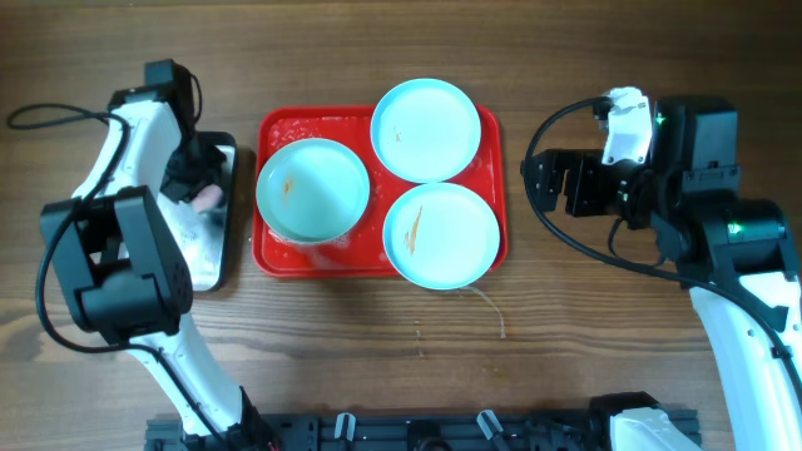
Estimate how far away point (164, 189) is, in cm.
81.0
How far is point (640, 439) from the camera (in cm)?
61.6
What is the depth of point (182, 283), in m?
0.534
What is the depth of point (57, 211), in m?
0.487
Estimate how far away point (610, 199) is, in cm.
57.4
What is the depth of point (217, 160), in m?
0.839
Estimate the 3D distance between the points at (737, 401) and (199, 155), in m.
0.674
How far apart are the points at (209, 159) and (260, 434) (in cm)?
39.2
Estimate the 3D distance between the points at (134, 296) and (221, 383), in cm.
19.7
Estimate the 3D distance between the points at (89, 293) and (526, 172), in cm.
46.1
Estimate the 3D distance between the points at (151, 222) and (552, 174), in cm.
38.6
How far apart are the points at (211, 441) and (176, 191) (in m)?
0.347
